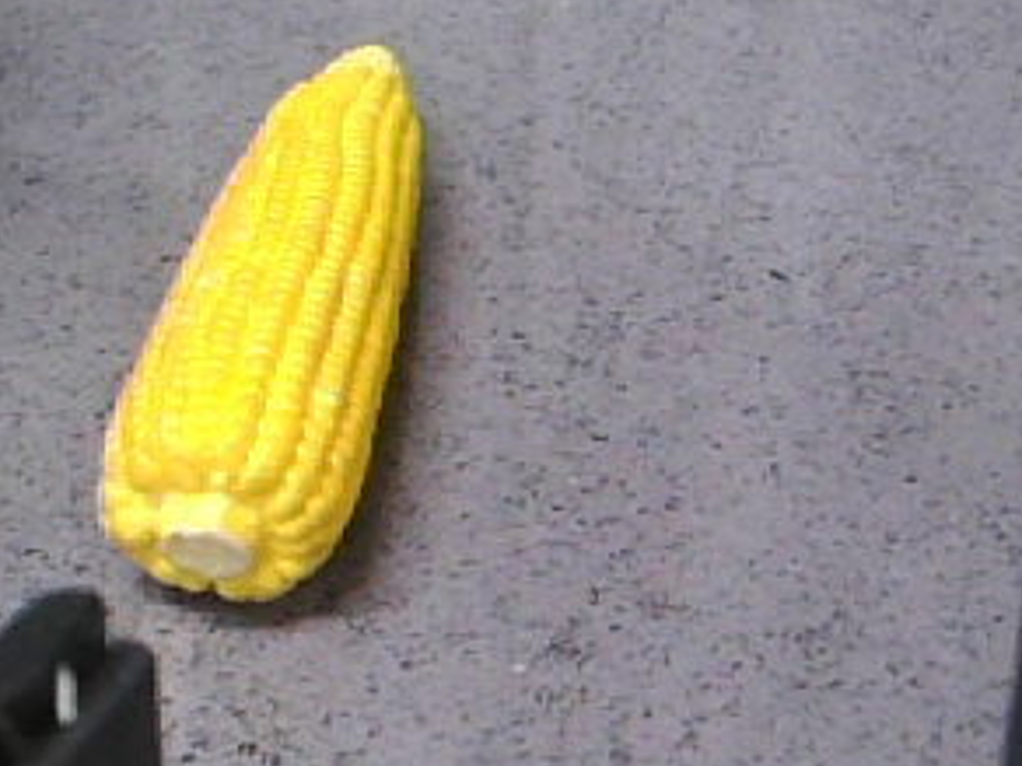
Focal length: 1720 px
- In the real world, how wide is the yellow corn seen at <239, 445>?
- I'd say 4.8cm.
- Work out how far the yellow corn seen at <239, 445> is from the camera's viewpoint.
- The yellow corn seen at <239, 445> sits about 32.2cm away.
